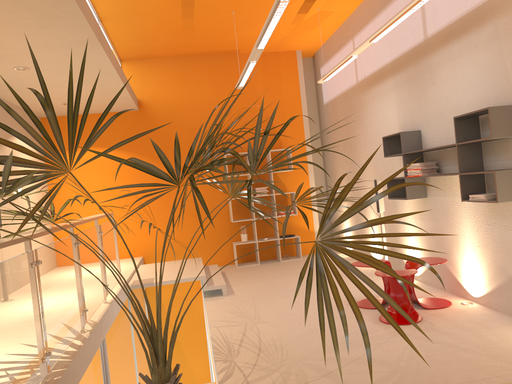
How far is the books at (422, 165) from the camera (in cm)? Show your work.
Opposite edges: (408, 167), (436, 163)
Physical size ≈ 32.3 cm
Size in pixels = sqrt((436 - 408)^2 + (167 - 163)^2) = 28 px
Focal length ≈ 440 px
Depth = focal length * physical size / size in pixels = 440 * 32.3 / 28 = 507.6 cm
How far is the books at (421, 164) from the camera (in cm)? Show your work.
Opposite edges: (409, 165), (437, 162)
Physical size ≈ 31.5 cm
Size in pixels = sqrt((437 - 409)^2 + (165 - 162)^2) = 28 px
Depth = focal length * physical size / size in pixels = 440 * 31.5 / 28 = 495.0 cm
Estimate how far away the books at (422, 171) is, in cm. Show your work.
Opposite edges: (407, 172), (436, 170)
Physical size ≈ 33.0 cm
Size in pixels = sqrt((436 - 407)^2 + (172 - 170)^2) = 29 px
Depth = focal length * physical size / size in pixels = 440 * 33.0 / 29 = 500.7 cm
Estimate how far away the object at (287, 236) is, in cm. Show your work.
Opposite edges: (279, 236), (295, 235)
Physical size ≈ 28.6 cm
Size in pixels = sqrt((295 - 279)^2 + (236 - 235)^2) = 16 px
Depth = focal length * physical size / size in pixels = 440 * 28.6 / 16 = 786.5 cm
